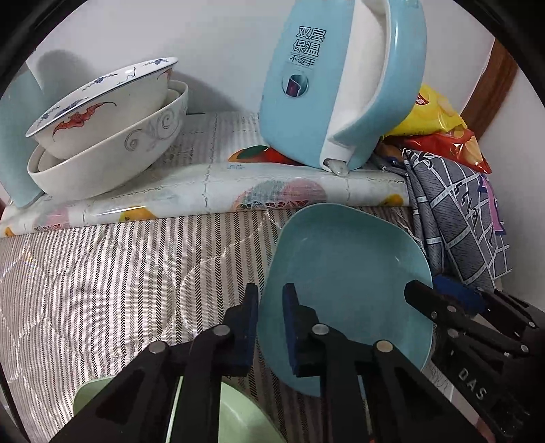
[request] Between point 359,158 and point 344,134, what's closest to the camera? Answer in JSON.
[reply] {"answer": "point 344,134"}
[request] Between point 293,305 and point 386,184, what's closest to the camera? Answer in JSON.
[reply] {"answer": "point 293,305"}
[request] Between point 200,341 and point 117,317, what's closest to the camera? Answer in JSON.
[reply] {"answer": "point 200,341"}
[request] How far is point 307,196 from where the picture was taken, in mm? Answer in JSON.
[reply] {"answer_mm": 171}
